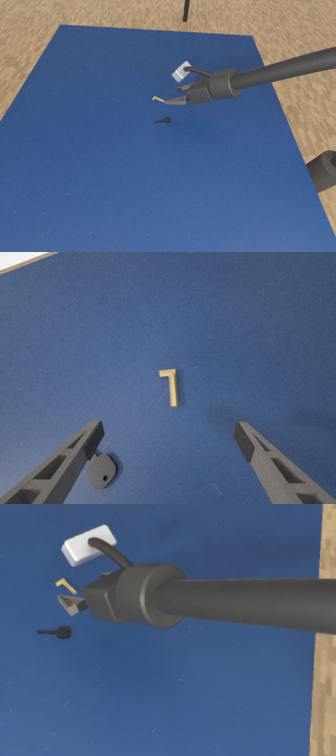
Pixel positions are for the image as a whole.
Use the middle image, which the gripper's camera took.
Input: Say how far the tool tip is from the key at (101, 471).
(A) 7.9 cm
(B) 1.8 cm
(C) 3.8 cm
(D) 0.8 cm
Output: A
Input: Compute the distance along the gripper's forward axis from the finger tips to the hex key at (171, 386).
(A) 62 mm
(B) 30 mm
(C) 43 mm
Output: A
